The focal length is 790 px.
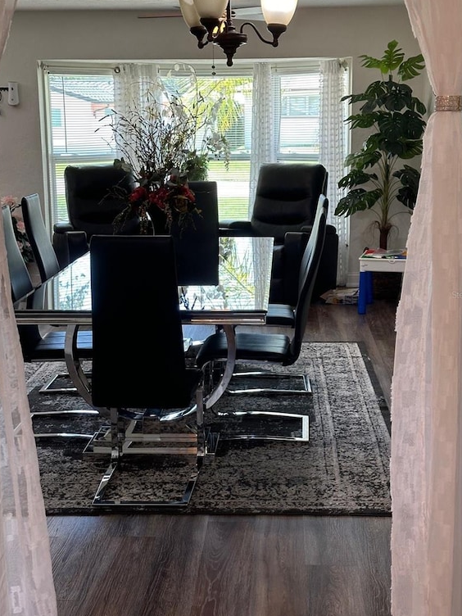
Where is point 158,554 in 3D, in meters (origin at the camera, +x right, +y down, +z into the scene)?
(-0.25, 0.85, 2.76)

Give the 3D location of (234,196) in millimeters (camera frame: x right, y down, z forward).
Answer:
(36, -1086, 7701)

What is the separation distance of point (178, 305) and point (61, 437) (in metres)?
1.19

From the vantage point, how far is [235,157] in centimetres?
761

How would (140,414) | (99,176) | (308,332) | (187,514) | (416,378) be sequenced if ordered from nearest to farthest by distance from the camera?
(416,378) < (187,514) < (140,414) < (308,332) < (99,176)

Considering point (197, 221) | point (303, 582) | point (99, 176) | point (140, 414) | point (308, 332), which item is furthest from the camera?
point (99, 176)

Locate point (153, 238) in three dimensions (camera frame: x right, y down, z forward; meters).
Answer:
(-0.28, -0.25, 2.85)

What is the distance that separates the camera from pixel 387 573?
8.56ft

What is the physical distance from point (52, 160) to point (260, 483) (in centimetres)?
511

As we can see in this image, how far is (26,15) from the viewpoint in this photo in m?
7.05

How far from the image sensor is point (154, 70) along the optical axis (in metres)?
7.33

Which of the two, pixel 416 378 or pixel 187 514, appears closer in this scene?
pixel 416 378

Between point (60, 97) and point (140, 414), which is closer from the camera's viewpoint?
point (140, 414)

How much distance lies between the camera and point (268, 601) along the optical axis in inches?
97.5

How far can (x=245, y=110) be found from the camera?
296 inches

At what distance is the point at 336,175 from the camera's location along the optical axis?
23.9ft

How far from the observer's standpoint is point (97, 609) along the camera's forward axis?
2.44 metres

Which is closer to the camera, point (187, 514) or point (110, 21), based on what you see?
point (187, 514)

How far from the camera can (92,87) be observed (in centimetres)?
744

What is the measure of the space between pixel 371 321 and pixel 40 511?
4254mm

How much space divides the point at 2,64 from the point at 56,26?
1.95 ft

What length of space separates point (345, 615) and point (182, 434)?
4.67 feet

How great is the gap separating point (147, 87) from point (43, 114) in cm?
100
